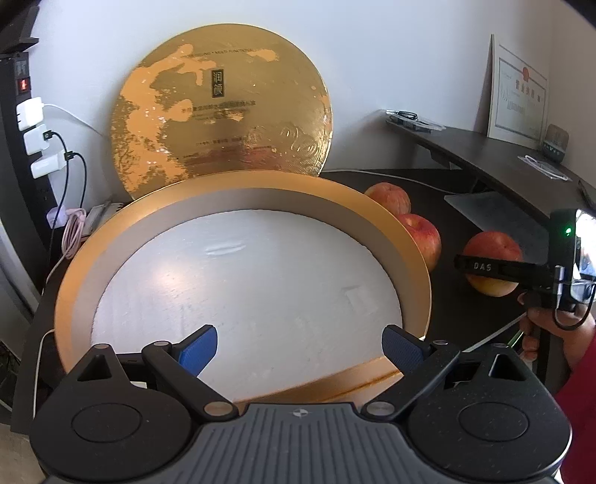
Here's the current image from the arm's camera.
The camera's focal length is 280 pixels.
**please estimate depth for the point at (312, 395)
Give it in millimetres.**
about 165 millimetres

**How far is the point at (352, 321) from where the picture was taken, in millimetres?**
about 272 millimetres

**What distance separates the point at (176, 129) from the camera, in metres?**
about 0.355 metres

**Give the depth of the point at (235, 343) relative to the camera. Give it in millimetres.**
about 247 millimetres

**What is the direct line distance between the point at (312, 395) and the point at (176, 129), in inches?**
about 15.6 inches

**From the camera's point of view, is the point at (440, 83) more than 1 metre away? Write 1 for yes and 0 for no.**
0

